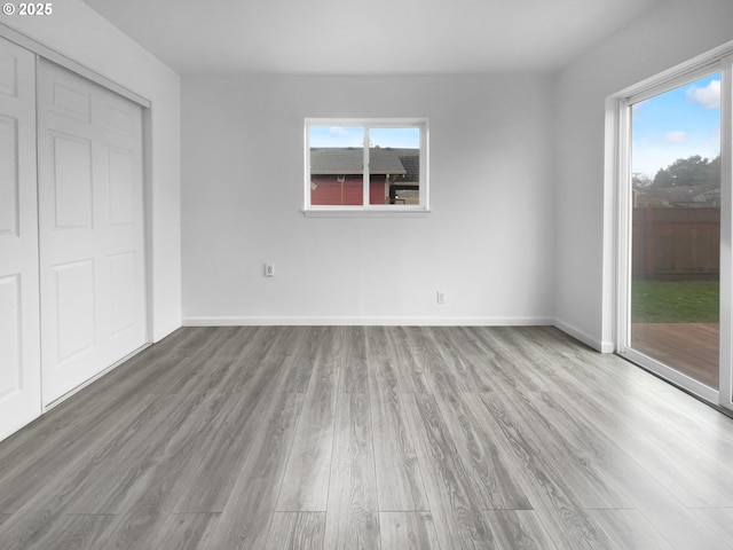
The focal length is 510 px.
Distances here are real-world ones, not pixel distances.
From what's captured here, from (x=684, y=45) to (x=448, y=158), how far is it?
235cm

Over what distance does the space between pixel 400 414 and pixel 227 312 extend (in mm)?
2910

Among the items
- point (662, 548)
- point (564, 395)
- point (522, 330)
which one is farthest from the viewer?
point (522, 330)

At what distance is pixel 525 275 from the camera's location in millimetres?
5230

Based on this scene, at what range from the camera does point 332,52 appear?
438cm

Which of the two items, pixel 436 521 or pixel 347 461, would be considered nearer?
pixel 436 521

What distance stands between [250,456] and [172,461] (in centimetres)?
34

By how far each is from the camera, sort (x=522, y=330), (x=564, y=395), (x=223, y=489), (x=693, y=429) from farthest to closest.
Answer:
(x=522, y=330)
(x=564, y=395)
(x=693, y=429)
(x=223, y=489)

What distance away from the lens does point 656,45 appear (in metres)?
3.38

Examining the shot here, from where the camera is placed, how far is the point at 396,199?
5.32 m

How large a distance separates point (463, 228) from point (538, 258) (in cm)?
84

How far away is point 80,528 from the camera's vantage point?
1.74 m

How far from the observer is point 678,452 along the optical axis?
2342mm

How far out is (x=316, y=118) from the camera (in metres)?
5.14

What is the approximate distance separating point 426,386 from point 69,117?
282 centimetres

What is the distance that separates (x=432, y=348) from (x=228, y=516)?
2720 millimetres

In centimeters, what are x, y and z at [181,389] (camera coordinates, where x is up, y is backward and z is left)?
(-73, -326, 119)

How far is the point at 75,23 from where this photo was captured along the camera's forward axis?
3.16 metres

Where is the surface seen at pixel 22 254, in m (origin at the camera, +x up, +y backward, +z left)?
(0.10, -2.65, 1.80)

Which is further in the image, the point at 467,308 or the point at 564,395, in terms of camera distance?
the point at 467,308

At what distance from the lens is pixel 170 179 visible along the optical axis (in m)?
4.82

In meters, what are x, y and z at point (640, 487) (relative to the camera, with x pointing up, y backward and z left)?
(-0.84, -2.01, -1.09)

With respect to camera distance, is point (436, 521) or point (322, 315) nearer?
point (436, 521)
